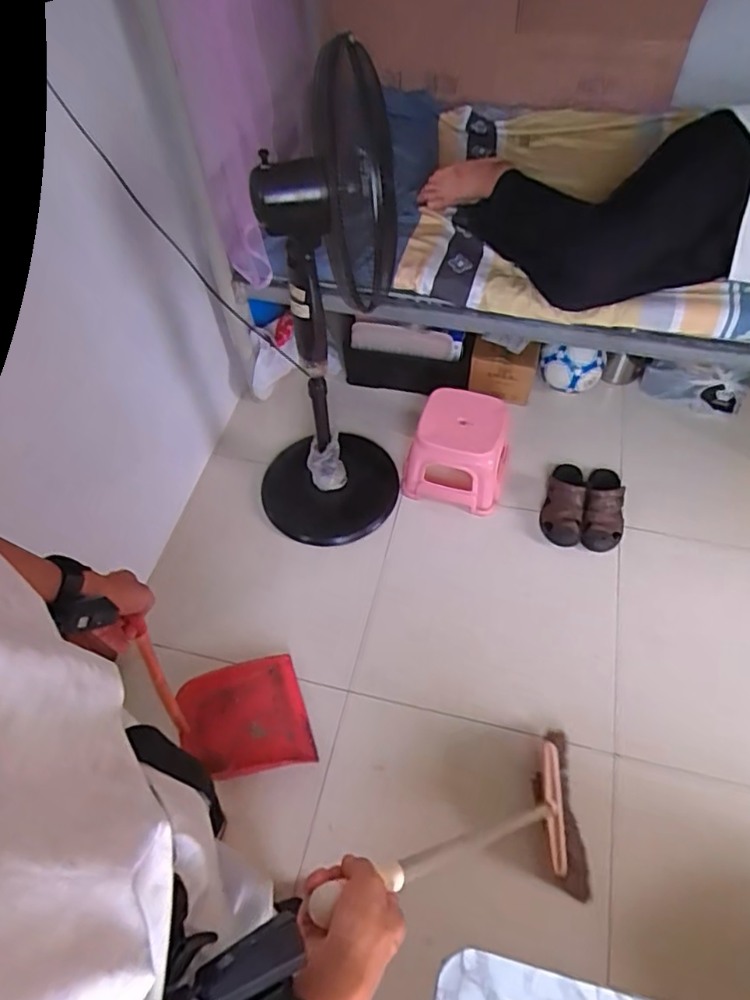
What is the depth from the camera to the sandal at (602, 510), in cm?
161.4
